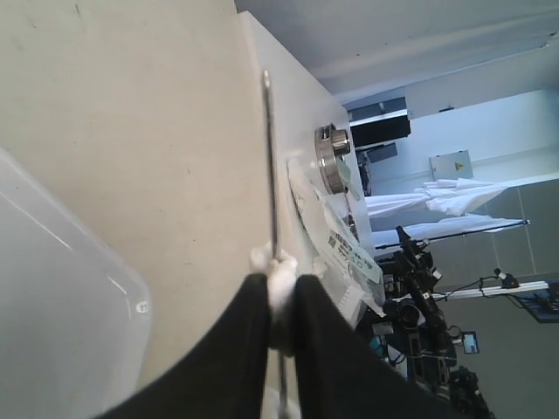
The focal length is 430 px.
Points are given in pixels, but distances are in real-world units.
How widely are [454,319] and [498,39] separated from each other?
460.5 centimetres

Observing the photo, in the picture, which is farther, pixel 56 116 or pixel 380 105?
pixel 380 105

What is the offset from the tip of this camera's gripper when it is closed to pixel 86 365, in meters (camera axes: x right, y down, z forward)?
(-0.123, 0.079, 0.155)

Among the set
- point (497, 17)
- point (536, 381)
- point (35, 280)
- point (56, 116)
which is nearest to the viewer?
point (35, 280)

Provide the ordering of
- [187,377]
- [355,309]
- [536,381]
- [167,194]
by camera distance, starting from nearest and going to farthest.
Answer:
[187,377] → [167,194] → [355,309] → [536,381]

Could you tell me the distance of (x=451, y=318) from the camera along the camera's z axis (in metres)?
5.502

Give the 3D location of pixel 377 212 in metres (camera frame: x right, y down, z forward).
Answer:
(0.820, 0.191, 3.554)

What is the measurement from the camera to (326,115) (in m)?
1.496

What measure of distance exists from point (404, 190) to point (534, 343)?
236.3 cm

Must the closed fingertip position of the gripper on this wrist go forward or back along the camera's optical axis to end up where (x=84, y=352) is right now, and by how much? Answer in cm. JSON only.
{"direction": "forward", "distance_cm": 15.7}

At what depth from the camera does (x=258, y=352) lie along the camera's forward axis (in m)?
0.086

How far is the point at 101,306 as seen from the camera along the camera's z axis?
0.980 ft

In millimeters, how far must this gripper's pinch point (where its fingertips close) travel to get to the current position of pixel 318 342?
39

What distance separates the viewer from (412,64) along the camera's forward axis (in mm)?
1734

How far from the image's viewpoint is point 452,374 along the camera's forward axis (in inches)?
77.07

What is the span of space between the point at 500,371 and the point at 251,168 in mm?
5751

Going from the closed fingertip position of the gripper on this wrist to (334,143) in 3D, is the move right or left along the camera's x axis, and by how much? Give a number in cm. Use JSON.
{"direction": "right", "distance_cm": 14.9}

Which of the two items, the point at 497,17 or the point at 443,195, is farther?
the point at 443,195

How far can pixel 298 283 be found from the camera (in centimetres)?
10.9

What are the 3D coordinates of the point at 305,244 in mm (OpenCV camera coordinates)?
(52, 109, 841)

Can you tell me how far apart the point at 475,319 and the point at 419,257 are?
166.07 inches

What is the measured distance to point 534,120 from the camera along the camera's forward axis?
18.208ft

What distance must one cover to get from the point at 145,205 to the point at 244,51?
46.7cm

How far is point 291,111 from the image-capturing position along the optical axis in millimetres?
967

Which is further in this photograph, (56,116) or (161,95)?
(161,95)

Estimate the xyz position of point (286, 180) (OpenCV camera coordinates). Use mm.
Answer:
(16, -18, 808)

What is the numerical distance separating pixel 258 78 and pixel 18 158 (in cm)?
56.4
